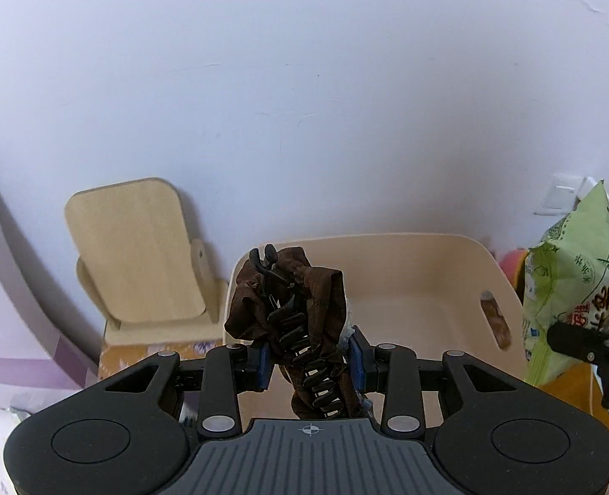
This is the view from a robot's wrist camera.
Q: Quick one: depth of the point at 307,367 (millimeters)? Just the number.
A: 118
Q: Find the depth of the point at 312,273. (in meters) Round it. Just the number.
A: 0.12
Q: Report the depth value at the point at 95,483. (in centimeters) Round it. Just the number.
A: 3
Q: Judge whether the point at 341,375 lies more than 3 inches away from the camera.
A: Yes
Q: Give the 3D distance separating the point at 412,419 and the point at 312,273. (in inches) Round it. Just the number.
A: 3
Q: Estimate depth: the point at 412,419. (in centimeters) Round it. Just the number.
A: 6
